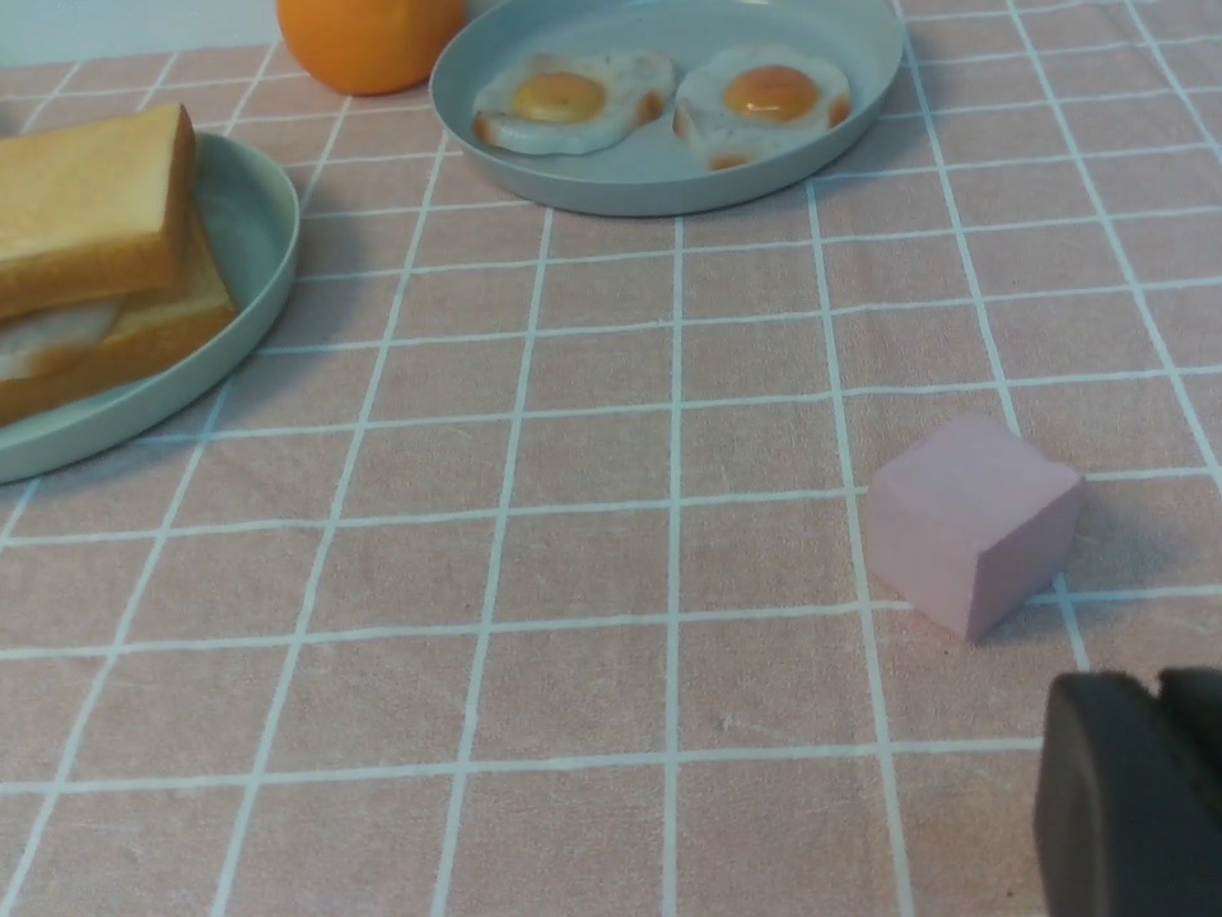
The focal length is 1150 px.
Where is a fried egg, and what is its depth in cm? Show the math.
Location: (563, 103)
Edges: (475, 107), (668, 101)
Apparent size = sqrt((668 - 475)^2 + (107 - 101)^2) = 193 px
Actual size: about 8.0 cm
Depth = focal length * actual size / apparent size = 1150 * 8.0 / 193 = 47.7 cm
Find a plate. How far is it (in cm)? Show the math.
Location: (637, 180)
Edges: (434, 108), (880, 108)
Apparent size = 880 - 434 = 446 px
Actual size: about 17.7 cm
Depth = focal length * actual size / apparent size = 1150 * 17.7 / 446 = 45.6 cm
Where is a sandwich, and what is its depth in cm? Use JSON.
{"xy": [31, 275], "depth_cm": 34.8}
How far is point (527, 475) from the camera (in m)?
0.331
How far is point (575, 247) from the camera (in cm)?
41.2
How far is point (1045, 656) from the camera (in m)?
0.272
